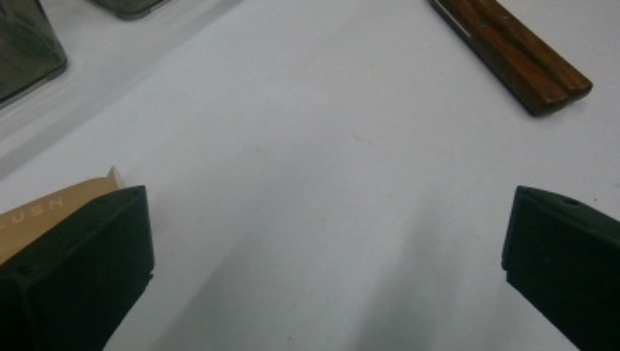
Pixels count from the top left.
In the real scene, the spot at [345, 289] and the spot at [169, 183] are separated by 73 millimetres, point to point.
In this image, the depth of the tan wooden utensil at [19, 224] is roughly 100 millimetres.
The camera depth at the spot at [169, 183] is 132 millimetres.
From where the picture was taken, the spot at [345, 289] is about 116 millimetres away.
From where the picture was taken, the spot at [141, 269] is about 79 millimetres away.
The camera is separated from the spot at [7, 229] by 100 millimetres.
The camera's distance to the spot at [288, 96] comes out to 164 millimetres.
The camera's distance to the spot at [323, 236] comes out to 126 millimetres.
